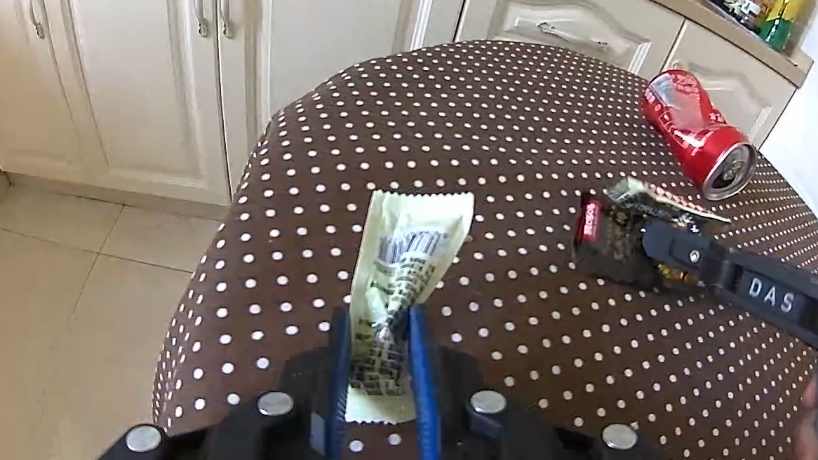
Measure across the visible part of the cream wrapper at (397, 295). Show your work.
Actual size ≈ 7.6 cm
Edges: (364, 421), (425, 195)
Size in the image = √((425 − 364)² + (421 − 195)²) = 234 px
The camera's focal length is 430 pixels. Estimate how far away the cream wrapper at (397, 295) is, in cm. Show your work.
Distance = focal length × actual size / size in the image = 430 × 7.6 / 234 = 14.0 cm
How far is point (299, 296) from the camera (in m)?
0.16
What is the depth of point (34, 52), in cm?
68.4
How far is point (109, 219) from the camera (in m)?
1.02
